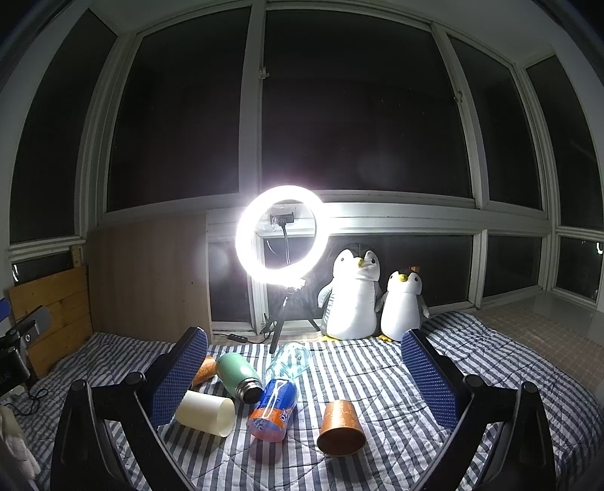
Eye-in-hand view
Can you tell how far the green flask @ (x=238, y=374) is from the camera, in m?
0.423 m.
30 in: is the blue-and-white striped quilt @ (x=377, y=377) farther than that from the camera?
No.
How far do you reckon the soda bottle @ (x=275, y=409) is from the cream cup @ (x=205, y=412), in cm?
12.0 cm.
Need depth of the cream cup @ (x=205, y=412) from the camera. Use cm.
30.7 cm.
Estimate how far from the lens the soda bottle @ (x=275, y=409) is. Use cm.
33.2 cm.
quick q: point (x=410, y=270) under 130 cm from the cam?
Yes.
